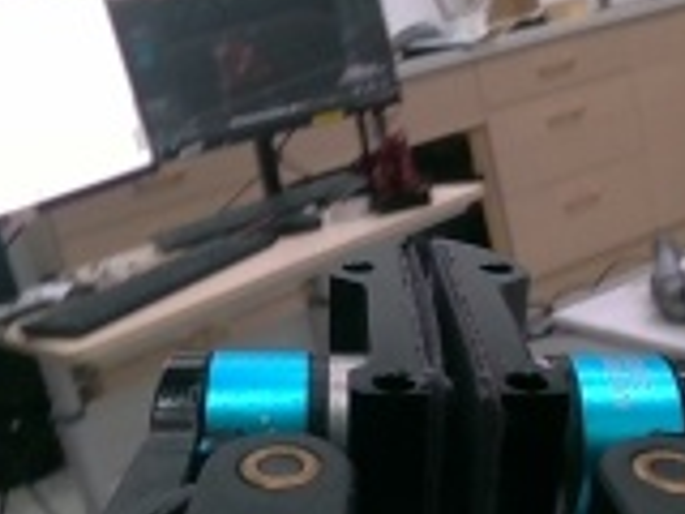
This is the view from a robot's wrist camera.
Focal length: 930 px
Does the camera see the point at (x=455, y=494) from a shorter distance than the point at (x=83, y=6)? Answer: Yes.
Let me know the depth of the point at (x=533, y=289). (in m) Answer: ~2.85 m.
Is the point at (x=173, y=246) located more distant from the camera compared to the point at (x=524, y=83)? Answer: No.
How far are the point at (x=610, y=469) and the point at (x=455, y=494) from each other? (in m) Answer: ~0.02 m.
